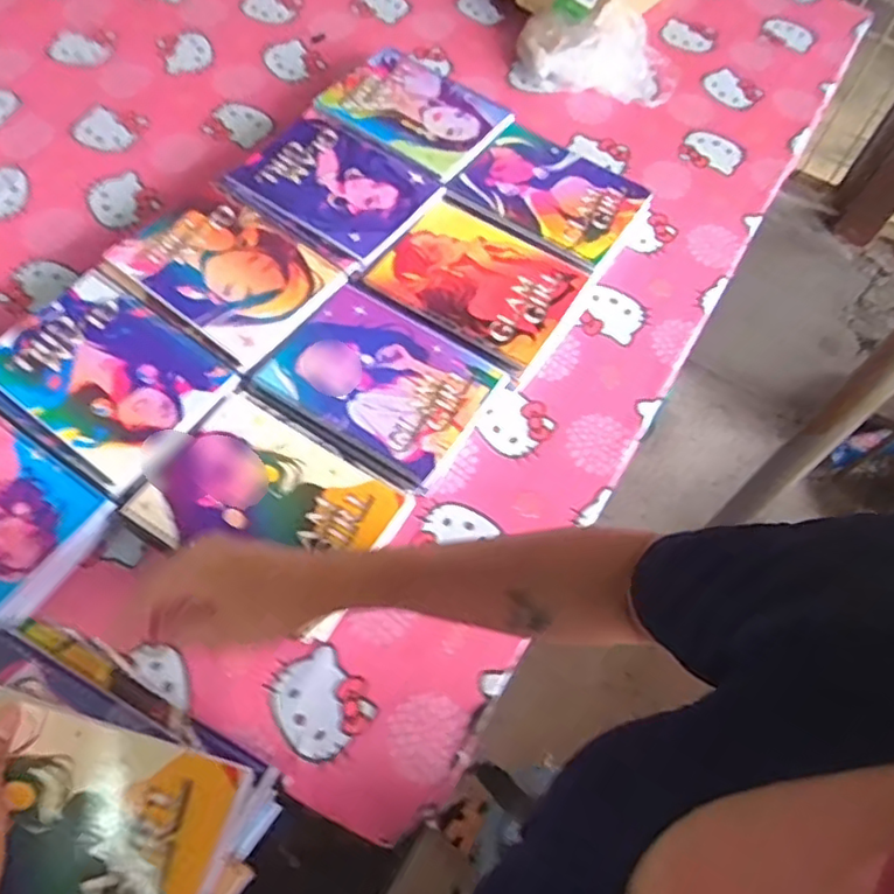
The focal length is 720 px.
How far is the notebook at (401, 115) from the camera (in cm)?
87.6
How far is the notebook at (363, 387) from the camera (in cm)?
70.8
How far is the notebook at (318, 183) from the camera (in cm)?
80.4
